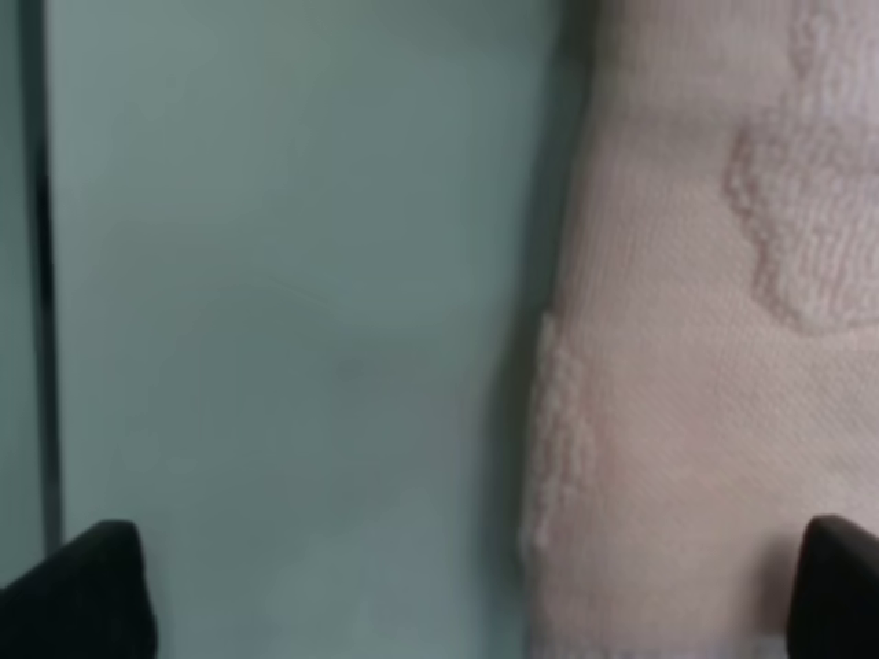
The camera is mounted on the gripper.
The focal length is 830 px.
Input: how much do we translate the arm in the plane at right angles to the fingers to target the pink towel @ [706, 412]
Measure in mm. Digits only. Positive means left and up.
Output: (-34, +19)
